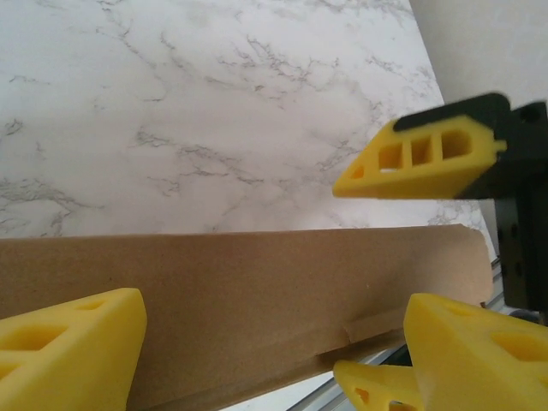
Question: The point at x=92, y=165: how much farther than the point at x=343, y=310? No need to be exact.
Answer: 111 millimetres.

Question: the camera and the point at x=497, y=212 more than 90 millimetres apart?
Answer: Yes.

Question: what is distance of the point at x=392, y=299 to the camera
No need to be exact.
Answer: 159 millimetres.

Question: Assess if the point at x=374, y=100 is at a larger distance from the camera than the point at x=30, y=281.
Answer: Yes.

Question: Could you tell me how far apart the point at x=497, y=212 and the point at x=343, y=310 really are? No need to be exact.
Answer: 90 millimetres.

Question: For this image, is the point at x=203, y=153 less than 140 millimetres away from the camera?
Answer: No.

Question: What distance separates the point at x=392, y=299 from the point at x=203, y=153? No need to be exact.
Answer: 213 millimetres.

